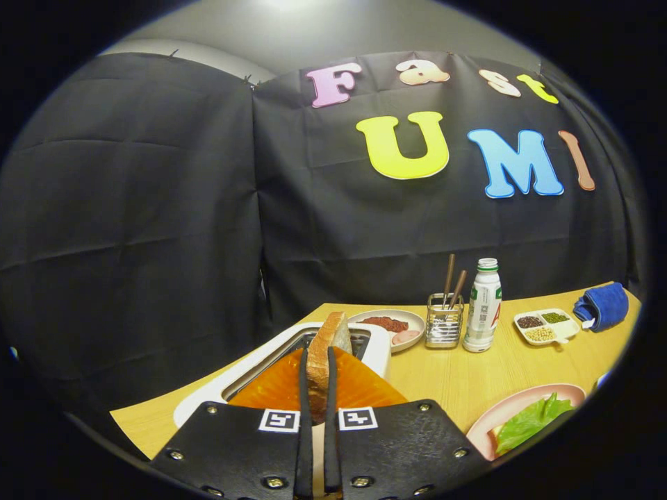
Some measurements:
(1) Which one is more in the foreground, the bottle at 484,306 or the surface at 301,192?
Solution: The bottle at 484,306
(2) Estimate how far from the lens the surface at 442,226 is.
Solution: 65.8 centimeters
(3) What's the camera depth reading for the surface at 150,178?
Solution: 49.0 centimeters
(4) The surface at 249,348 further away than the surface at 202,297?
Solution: Yes
